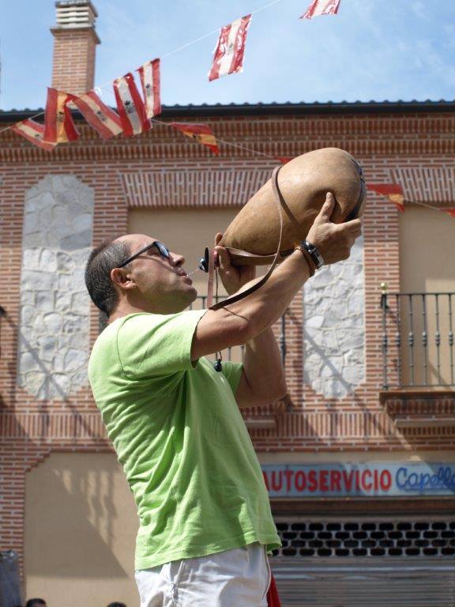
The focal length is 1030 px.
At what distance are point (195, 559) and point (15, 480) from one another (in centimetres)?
1006

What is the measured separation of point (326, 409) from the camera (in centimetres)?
1258

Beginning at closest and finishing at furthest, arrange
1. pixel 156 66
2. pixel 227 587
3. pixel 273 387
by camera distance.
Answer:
1. pixel 227 587
2. pixel 273 387
3. pixel 156 66

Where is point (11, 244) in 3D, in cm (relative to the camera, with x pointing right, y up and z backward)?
(-279, 76, -1329)

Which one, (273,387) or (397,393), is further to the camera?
(397,393)

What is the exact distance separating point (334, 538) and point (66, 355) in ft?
13.2

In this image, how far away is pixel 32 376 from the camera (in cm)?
1292

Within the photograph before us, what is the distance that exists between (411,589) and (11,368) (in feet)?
18.3

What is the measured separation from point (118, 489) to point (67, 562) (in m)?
1.04

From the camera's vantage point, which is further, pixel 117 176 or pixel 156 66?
pixel 117 176

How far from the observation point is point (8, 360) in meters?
12.9

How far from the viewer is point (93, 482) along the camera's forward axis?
41.2ft

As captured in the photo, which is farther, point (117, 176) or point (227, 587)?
point (117, 176)

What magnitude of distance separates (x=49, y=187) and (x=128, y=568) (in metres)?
4.95

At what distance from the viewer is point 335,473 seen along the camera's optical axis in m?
12.4

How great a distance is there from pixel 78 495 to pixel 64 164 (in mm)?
4300

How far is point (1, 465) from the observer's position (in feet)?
41.5

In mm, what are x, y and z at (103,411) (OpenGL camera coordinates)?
(-393, -342, -3273)

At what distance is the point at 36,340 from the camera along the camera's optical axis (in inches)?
512

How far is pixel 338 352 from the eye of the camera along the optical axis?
41.9 ft

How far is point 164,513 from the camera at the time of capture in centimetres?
303

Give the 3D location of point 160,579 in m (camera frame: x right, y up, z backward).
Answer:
(-0.19, -0.80, -2.97)

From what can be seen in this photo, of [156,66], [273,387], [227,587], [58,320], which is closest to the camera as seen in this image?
[227,587]
